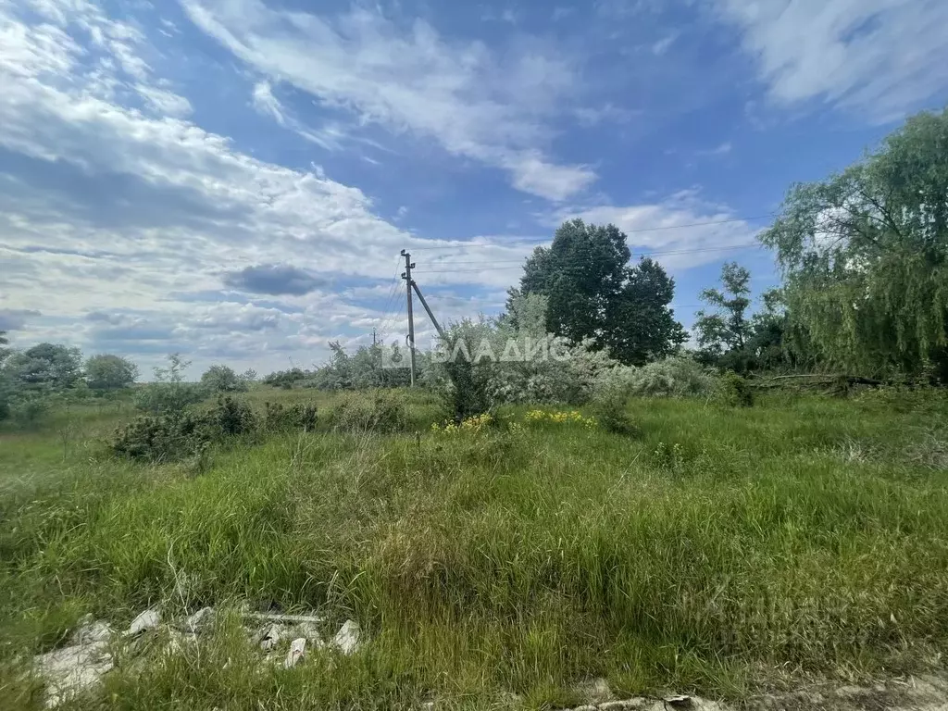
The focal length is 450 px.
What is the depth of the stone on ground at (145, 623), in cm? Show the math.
Edge pixels: (125, 632), (161, 617)
True span: about 23.8 cm
Span in the image = sqrt((161 - 125)^2 + (632 - 617)^2) = 39 px
Depth = focal length * true span / span in the image = 450 * 23.8 / 39 = 274.6 cm
